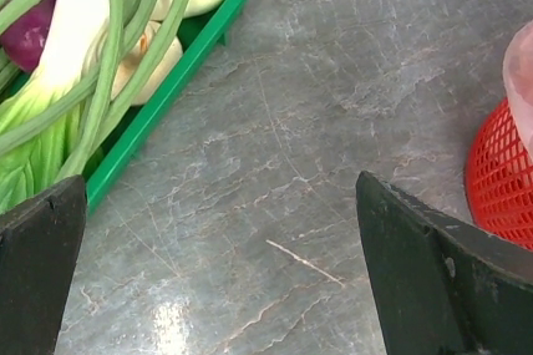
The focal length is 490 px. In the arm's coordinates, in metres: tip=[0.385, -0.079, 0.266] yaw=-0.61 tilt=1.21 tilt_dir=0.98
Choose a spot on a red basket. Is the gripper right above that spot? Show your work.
Red basket: pixel (511, 204)
Going straight down, the gripper lands at: (238, 257)
Gap right in the picture ≈ 0.178 m
Gap up in the picture ≈ 0.024 m
Picture right, in the arm's axes = (cos(yaw), sin(yaw)) = (cos(-0.61), sin(-0.61)) = (0.820, -0.573)
Picture up, in the arm's axes = (-sin(yaw), cos(yaw)) = (0.573, 0.820)
Move = gap right * picture right + gap up * picture up = 0.178 * (0.820, -0.573) + 0.024 * (0.573, 0.820) = (0.160, -0.082) m
Target = tip + move = (0.385, -0.079) + (0.160, -0.082) = (0.545, -0.161) m
Length of the move = sqrt(0.160^2 + (-0.082)^2) = 0.180 m
Lined up (within 0.02 m)? 0.180 >= 0.02, so no
